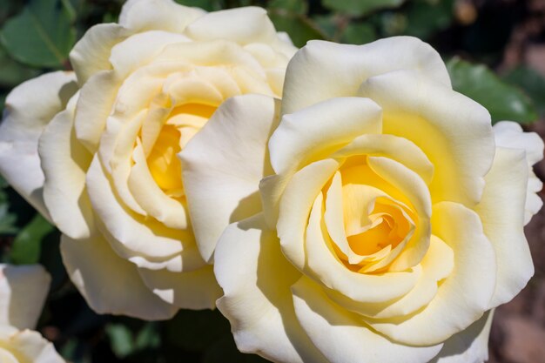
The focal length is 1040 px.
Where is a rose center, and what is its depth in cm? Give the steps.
Position in the image: (175, 144)
Edge pixels: (158, 184), (194, 104)
Span in pixels = √((194 - 158)² + (184 - 104)²) = 88 px
Physical span ≈ 2.9 cm
Distance = focal length · physical span / span in pixels = 1040 · 2.9 / 88 = 34.3 cm
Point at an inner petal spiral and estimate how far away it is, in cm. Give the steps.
Position in the image: (366, 218)
Edge pixels: (348, 158), (382, 271)
Span in pixels = √((382 - 348)² + (271 - 158)²) = 118 px
Physical span ≈ 3.5 cm
Distance = focal length · physical span / span in pixels = 1040 · 3.5 / 118 = 30.8 cm
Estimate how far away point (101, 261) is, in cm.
35.8
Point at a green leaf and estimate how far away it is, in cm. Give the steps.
Position in the image: (491, 92)
Edge pixels: (447, 63), (534, 120)
Span in pixels = √((534 - 447)² + (120 - 63)²) = 104 px
Physical span ≈ 4.1 cm
Distance = focal length · physical span / span in pixels = 1040 · 4.1 / 104 = 41.0 cm
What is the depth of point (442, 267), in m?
0.31
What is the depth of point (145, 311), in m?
0.36
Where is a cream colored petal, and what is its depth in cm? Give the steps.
Position in the image: (353, 68)
Edge pixels: (285, 82), (435, 52)
Span in pixels = √((435 - 285)² + (82 - 52)²) = 153 px
Physical span ≈ 4.6 cm
Distance = focal length · physical span / span in pixels = 1040 · 4.6 / 153 = 31.3 cm
